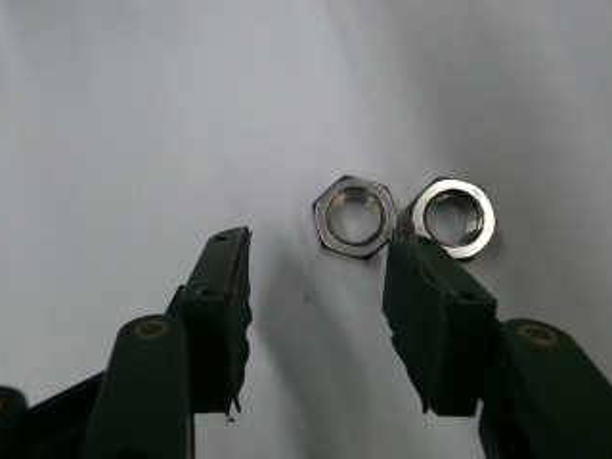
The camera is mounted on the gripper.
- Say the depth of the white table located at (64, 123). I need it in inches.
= 5.1
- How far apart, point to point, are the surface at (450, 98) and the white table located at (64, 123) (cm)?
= 12.2
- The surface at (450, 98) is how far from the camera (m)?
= 0.128
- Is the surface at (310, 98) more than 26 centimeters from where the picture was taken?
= No
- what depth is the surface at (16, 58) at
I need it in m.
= 0.133
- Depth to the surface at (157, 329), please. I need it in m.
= 0.065
